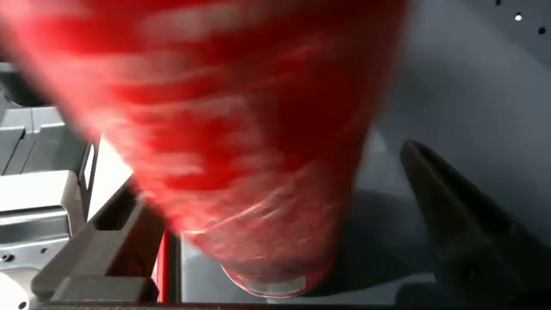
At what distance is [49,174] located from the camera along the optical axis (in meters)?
0.34

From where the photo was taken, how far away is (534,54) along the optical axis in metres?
0.23

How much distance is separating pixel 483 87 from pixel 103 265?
0.27m

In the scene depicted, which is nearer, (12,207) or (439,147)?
(439,147)

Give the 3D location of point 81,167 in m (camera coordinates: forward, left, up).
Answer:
(0.367, 0.253, -0.017)

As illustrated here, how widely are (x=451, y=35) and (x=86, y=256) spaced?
0.32 metres

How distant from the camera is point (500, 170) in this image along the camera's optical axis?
18.1 cm

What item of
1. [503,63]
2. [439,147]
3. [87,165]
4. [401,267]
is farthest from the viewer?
[87,165]

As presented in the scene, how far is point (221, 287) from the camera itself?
0.15 metres

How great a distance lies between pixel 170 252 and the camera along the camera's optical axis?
16.6cm

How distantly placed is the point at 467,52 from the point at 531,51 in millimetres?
45

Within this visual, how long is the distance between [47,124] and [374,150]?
1.436 feet

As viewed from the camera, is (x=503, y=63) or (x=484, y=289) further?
(x=503, y=63)

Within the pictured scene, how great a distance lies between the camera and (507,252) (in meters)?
0.07

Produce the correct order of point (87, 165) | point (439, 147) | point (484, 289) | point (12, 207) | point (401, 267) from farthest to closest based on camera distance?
point (87, 165) > point (12, 207) > point (439, 147) > point (401, 267) > point (484, 289)

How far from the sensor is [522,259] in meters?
0.07

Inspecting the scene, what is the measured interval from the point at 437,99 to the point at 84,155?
0.42 meters

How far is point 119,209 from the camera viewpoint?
0.280 feet

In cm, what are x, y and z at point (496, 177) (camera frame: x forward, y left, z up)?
(17.8, -14.1, -1.5)

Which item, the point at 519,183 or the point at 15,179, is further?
the point at 15,179

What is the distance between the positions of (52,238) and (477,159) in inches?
16.60

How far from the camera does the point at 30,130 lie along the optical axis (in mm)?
384

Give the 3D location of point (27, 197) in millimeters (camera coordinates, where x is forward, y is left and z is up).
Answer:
(317, 281, -49)
